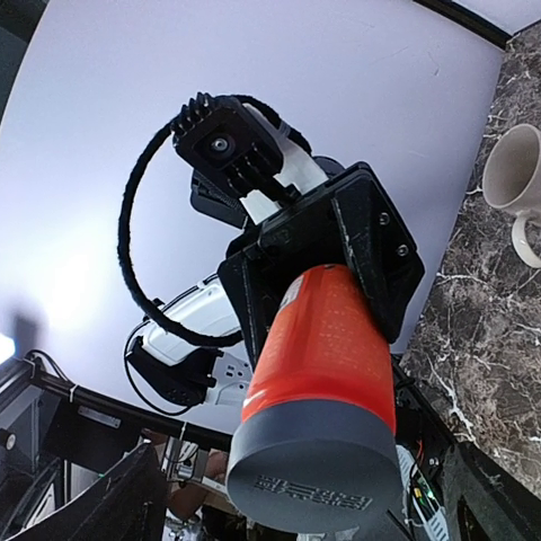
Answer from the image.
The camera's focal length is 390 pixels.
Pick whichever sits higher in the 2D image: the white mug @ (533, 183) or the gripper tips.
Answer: In the 2D image, the white mug @ (533, 183) appears higher than the gripper tips.
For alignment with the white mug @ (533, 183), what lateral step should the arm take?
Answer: Best guess: 0.201 m to the right.
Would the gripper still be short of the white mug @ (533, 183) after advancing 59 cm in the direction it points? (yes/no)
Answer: no
